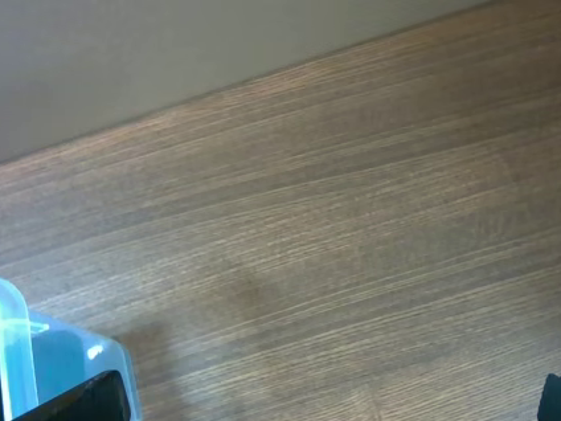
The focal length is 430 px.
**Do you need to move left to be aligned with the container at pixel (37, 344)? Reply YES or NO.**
YES

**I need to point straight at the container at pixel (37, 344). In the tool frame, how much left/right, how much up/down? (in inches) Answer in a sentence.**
Shift 6.1 inches left and 2.7 inches down.

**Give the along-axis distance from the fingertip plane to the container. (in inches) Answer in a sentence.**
The container is 4.0 inches ahead.

